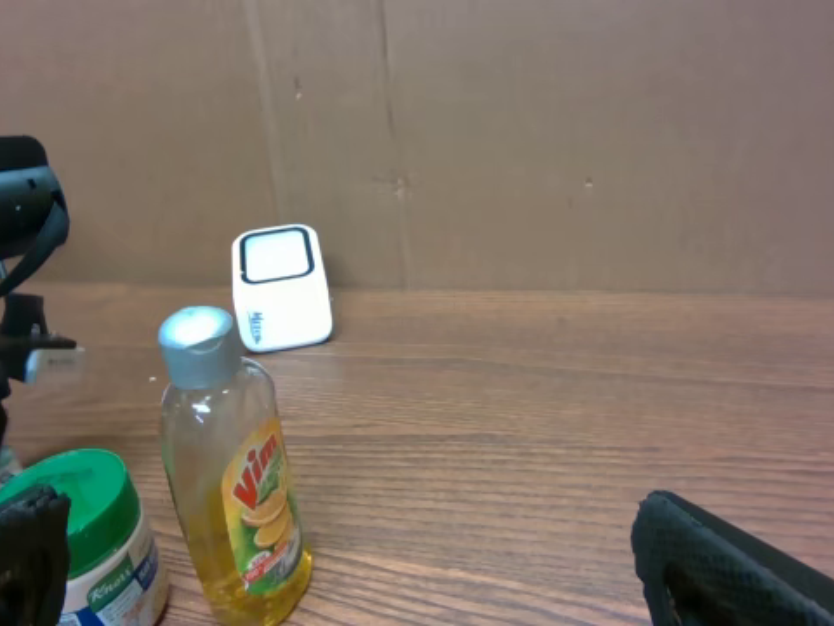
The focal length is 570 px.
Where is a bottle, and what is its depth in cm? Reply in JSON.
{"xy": [225, 458], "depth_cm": 23.9}
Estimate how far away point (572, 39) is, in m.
0.51
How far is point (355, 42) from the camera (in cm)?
56.1
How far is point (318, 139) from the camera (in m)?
0.62
